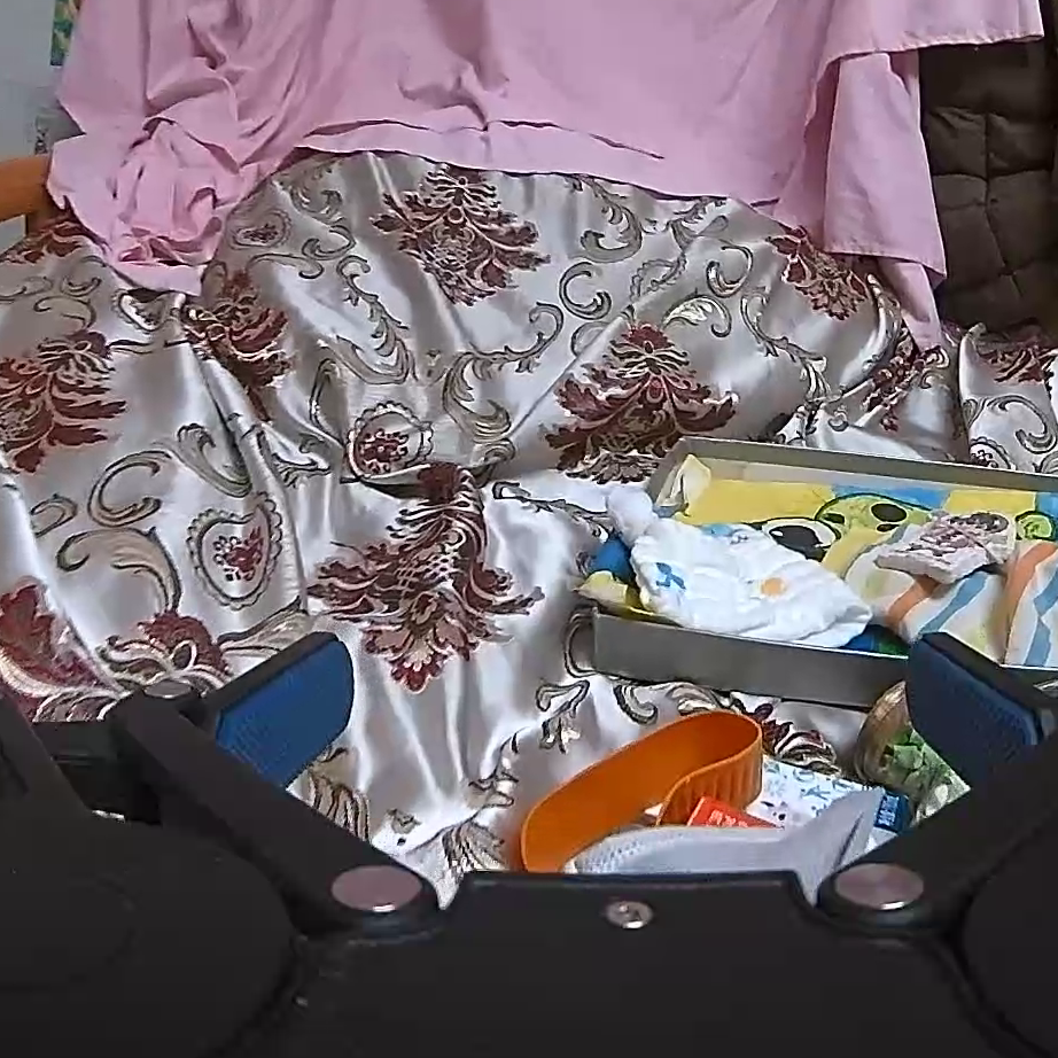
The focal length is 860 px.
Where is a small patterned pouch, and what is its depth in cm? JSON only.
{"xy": [948, 539], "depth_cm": 47.4}
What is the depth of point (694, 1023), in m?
0.046
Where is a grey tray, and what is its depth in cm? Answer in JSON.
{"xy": [736, 660], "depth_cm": 39.8}
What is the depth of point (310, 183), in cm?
78.6
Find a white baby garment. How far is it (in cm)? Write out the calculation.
Position in the image: (736, 580)
Edges: (627, 546), (864, 628)
Span in the image = sqrt((864 - 627)**2 + (628 - 546)**2) = 251 px
Physical span ~ 13.5 cm
Distance from the camera = focal length * physical span / span in the image = 860 * 13.5 / 251 = 46.3 cm
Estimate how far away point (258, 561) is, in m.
0.393
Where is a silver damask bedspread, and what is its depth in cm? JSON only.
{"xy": [414, 379], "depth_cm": 61.5}
